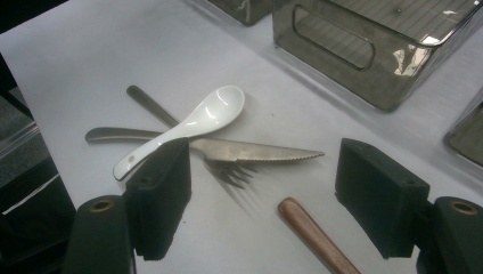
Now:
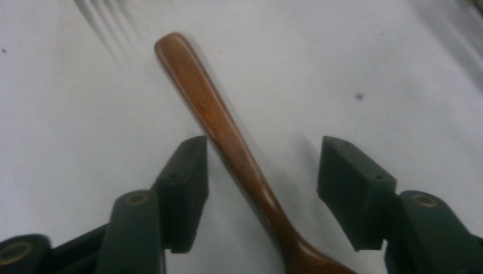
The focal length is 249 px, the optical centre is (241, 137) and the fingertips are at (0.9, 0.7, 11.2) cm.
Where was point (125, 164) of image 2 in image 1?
out of view
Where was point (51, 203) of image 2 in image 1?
out of view
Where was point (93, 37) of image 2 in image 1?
[236, 205]
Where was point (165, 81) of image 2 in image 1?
[285, 228]
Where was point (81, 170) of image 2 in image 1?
out of view
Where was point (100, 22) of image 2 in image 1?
[239, 196]
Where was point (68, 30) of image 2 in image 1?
[221, 204]
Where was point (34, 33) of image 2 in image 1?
[201, 209]
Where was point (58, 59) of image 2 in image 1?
[216, 222]
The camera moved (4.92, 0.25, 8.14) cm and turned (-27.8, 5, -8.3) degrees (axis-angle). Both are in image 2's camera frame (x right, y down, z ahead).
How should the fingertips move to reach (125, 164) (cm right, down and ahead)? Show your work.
Match in image 1: out of view, so can't triangulate
Estimated depth ≈ 11.8 cm
Right of the camera = (x - centre x) × depth / focal length = (125 - 241) × 11.8 / 249 = -5.5 cm
Down from the camera = (y - centre y) × depth / focal length = (164 - 137) × 11.8 / 249 = 1.3 cm
Offset = (right, down, depth) - fingertips = (-5.5, 1.3, 11.8) - (0.9, 0.7, 11.2) = (-6.4, 0.6, 0.6) cm
Is that point where the fingertips would close? no
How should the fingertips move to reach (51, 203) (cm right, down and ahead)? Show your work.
Match in image 1: out of view, so can't triangulate
Estimated depth ≈ 11.7 cm
Right of the camera = (x - centre x) × depth / focal length = (51 - 241) × 11.7 / 249 = -8.9 cm
Down from the camera = (y - centre y) × depth / focal length = (203 - 137) × 11.7 / 249 = 3.1 cm
Offset = (right, down, depth) - fingertips = (-8.9, 3.1, 11.7) - (0.9, 0.7, 11.2) = (-9.8, 2.4, 0.5) cm
Is that point where the fingertips would close? no
